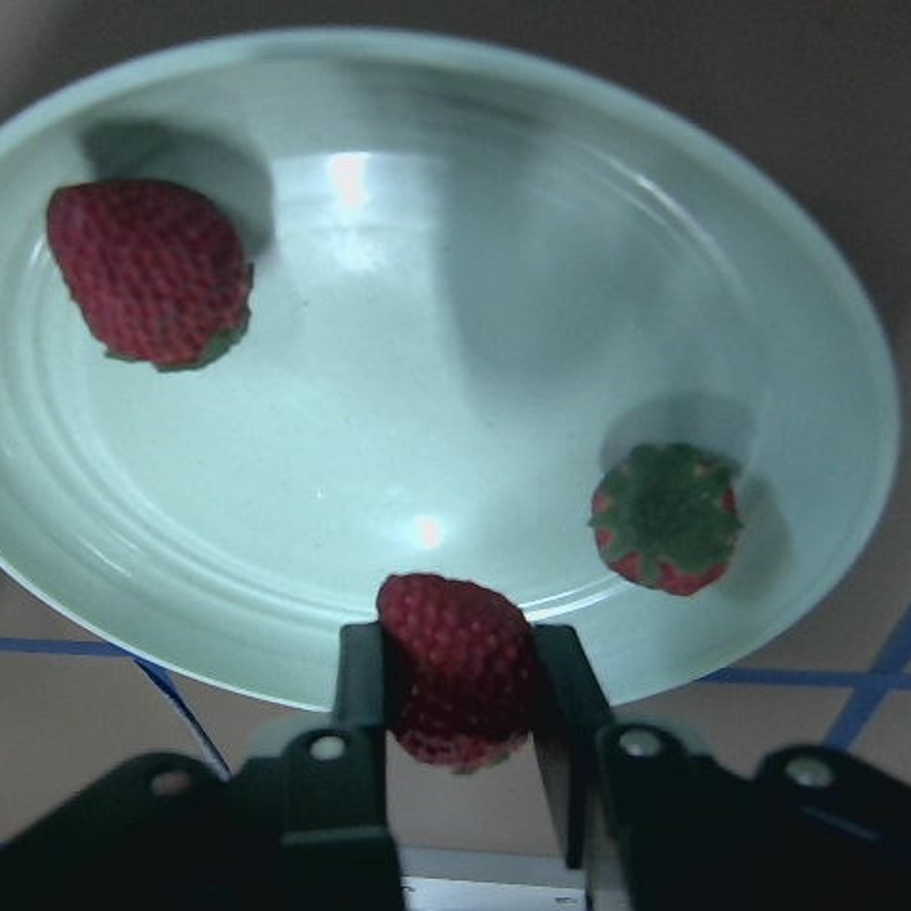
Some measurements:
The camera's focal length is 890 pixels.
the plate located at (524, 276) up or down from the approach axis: up
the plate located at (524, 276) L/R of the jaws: right
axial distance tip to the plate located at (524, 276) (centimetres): 1.7
